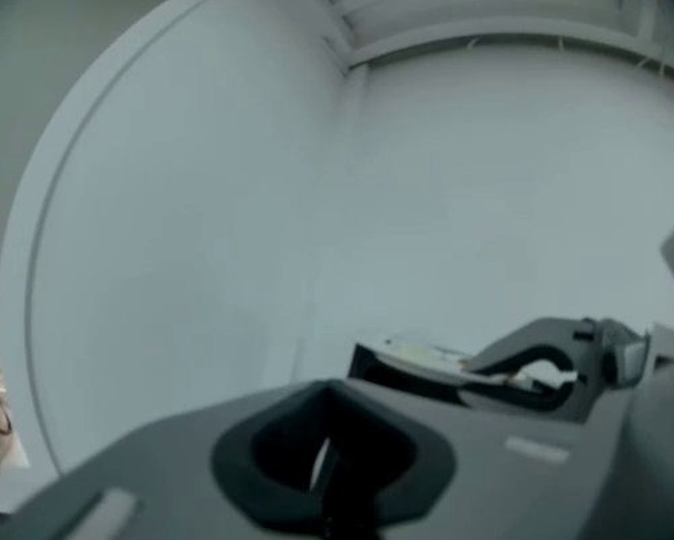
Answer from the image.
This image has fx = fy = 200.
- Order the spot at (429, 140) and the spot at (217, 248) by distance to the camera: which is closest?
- The spot at (217, 248).
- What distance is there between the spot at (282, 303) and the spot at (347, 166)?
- 73.6 centimetres.
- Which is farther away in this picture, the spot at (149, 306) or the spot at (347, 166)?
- The spot at (347, 166).
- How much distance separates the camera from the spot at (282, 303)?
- 89.1 centimetres.
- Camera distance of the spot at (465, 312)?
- 58.2 centimetres.
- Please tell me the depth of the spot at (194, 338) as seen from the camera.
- 58.2 centimetres.
